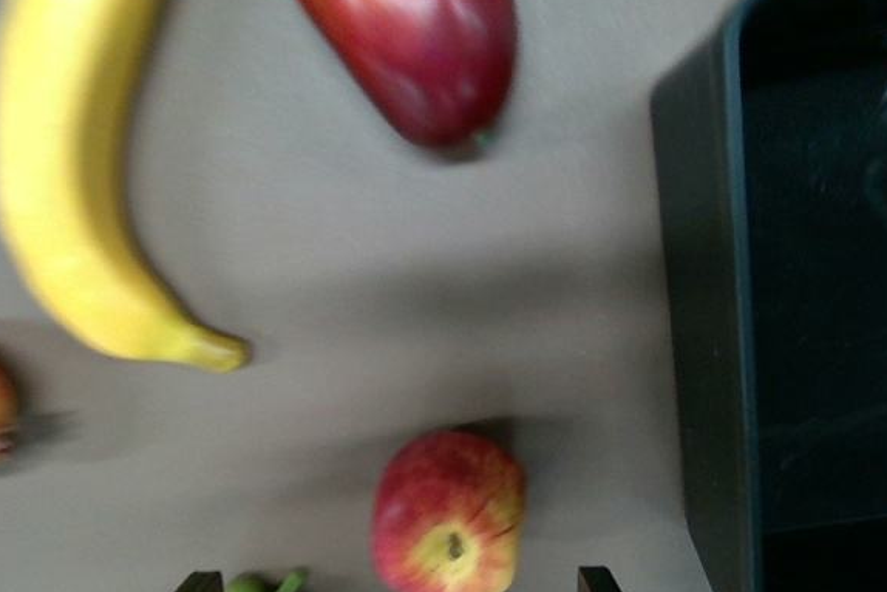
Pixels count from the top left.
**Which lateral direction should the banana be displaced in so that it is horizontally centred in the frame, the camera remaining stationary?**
Right.

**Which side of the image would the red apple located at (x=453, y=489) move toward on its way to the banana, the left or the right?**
Left.

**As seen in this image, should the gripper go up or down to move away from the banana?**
Down.

